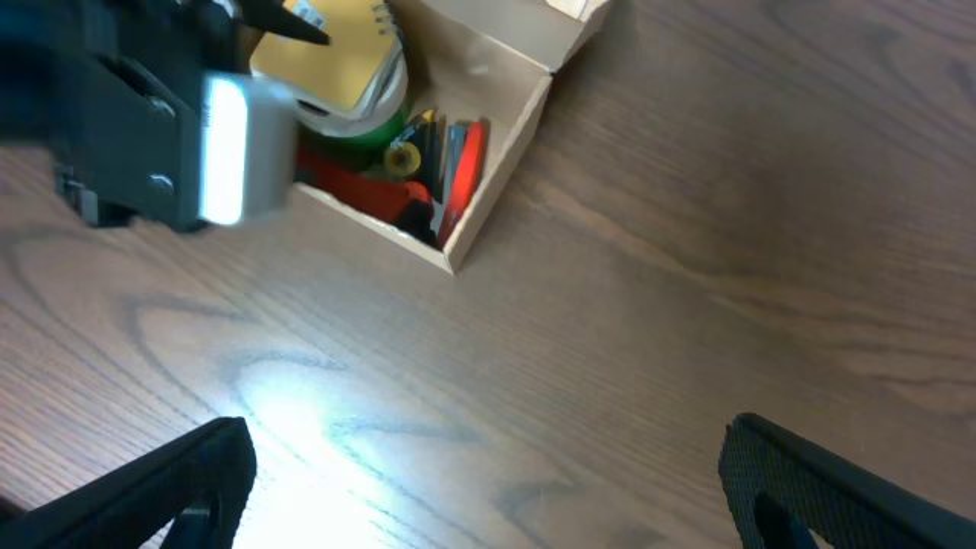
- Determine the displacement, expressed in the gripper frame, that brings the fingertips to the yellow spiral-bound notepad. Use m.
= left 0.096, up 0.058, forward 0.260
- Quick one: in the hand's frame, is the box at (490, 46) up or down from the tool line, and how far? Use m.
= up 0.071
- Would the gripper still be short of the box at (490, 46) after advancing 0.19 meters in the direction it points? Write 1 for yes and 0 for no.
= 1
